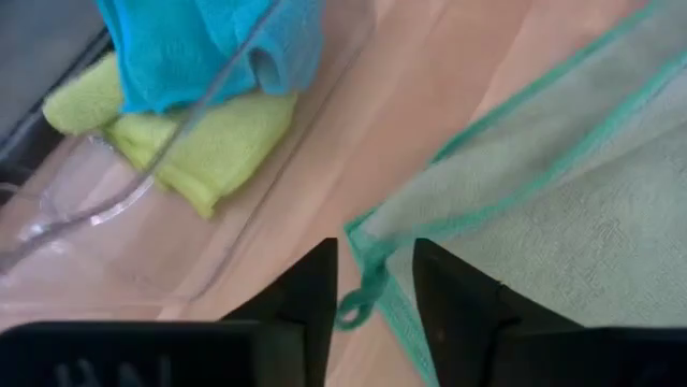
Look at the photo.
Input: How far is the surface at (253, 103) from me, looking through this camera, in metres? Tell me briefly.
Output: The distance from the camera to the surface at (253, 103) is 0.191 m.
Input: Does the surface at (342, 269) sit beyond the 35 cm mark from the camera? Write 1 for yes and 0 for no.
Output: 0
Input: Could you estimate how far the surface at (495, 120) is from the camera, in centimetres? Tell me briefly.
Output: Measured from the camera, the surface at (495, 120) is 18.6 cm away.
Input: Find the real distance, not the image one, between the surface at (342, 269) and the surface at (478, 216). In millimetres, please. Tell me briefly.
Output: Taking depth into account, the surface at (342, 269) and the surface at (478, 216) are 71 mm apart.
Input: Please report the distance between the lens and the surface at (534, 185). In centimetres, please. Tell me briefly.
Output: From the lens, the surface at (534, 185) is about 17.1 cm away.
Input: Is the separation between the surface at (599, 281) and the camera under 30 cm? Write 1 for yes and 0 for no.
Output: 1
